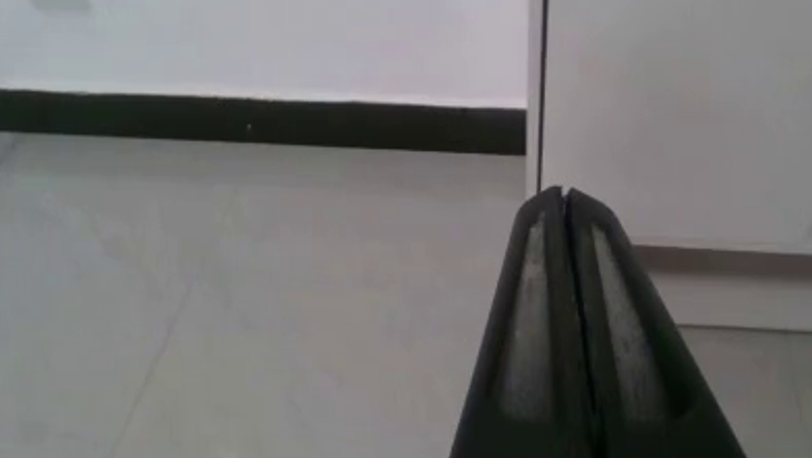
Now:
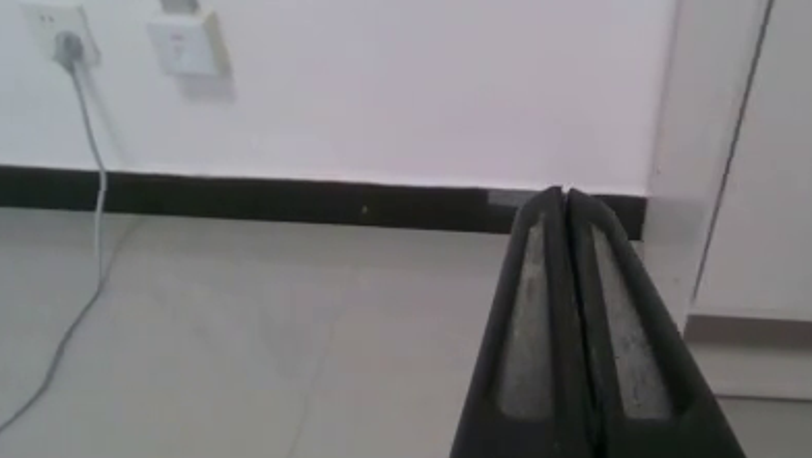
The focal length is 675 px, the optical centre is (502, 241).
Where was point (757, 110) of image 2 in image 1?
[553, 16]
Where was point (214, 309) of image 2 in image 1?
[82, 231]
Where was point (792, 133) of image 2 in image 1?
[598, 41]
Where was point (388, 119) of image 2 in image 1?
[249, 29]
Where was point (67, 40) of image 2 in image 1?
out of view
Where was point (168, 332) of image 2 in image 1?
[33, 255]
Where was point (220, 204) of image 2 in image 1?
[94, 121]
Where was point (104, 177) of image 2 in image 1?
out of view
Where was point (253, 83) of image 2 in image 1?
out of view
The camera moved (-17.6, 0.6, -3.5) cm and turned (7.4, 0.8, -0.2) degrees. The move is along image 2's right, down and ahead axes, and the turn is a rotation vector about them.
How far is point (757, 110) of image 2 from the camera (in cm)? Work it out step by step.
In image 1: (553, 16)
Lens distortion: small
Without the rotation = (553, 16) rotated by (-7.4, -0.8, 0.2) degrees = (543, 110)
Disparity in x = 543 − 757 = -214 px
Pixels from centre = 543 − 502 = 41 px
Depth = (focal length × move right − pixels from centre × move ahead) / disparity = (675 × (-17.6) − 41 × (-3.5)) / (-214) = (-11880 − (-143.5)) / (-214) = -11736.5 / (-214) = 54.8 cm
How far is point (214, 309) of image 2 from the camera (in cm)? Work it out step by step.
In image 1: (82, 231)
Lens distortion: small
Without the rotation = (82, 231) rotated by (-7.4, -0.8, 0.2) degrees = (66, 317)
Disparity in x = 66 − 214 = -148 px
Pixels from centre = 66 − 502 = -436 px
Depth = (focal length × move right − pixels from centre × move ahead) / disparity = (675 × (-17.6) − (-436) × (-3.5)) / (-148) = (-11880 − 1526) / (-148) = -13406 / (-148) = 90.6 cm
